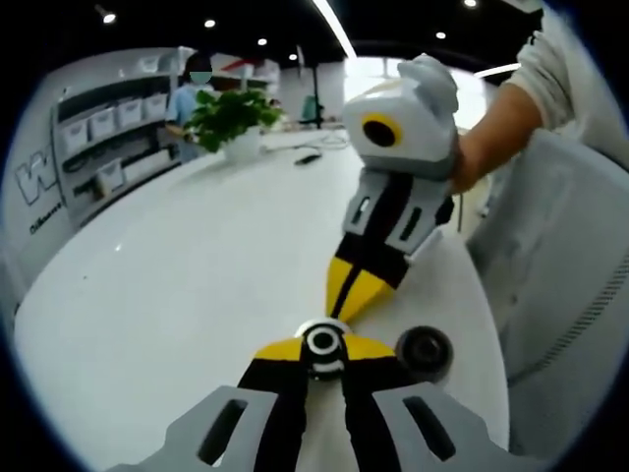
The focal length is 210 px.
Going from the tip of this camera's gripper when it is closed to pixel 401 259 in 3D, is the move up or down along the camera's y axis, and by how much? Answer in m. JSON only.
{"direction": "up", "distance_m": 0.047}

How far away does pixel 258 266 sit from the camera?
21.4cm

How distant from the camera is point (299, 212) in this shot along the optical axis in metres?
0.31

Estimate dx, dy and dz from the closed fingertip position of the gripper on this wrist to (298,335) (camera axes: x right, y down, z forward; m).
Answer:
(-0.018, 0.003, 0.010)

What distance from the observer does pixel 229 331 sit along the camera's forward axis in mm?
148

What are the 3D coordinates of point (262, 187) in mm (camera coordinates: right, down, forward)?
(-124, -117, 428)

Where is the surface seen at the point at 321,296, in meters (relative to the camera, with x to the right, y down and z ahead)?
(0.001, 0.048, 0.178)

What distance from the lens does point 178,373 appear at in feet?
0.36

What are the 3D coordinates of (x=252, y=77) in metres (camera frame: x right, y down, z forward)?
(-1.172, -2.824, 2.618)

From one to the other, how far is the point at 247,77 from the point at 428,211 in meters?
3.80

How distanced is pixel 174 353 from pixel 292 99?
4.98 meters

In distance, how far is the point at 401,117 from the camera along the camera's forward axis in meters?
0.10

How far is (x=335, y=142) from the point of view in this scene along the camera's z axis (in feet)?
2.99

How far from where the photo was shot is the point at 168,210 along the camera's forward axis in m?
0.38

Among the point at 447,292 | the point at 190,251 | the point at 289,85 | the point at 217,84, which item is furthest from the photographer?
the point at 289,85

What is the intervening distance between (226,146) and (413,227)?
72.3cm

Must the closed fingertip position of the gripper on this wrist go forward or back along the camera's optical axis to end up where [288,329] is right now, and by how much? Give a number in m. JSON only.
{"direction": "forward", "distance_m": 0.034}

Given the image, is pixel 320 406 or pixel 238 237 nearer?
pixel 320 406

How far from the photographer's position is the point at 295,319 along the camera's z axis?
15.9 cm

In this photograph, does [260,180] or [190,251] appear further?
[260,180]

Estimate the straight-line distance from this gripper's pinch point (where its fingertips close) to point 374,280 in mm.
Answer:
48

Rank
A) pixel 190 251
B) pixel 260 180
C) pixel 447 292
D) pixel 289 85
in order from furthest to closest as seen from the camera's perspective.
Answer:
pixel 289 85, pixel 260 180, pixel 190 251, pixel 447 292

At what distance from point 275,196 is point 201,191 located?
24.1 centimetres

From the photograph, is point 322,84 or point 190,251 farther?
point 322,84

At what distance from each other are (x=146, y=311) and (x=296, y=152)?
736mm

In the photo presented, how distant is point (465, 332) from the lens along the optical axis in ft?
0.42

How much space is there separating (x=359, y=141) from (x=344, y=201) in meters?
0.21
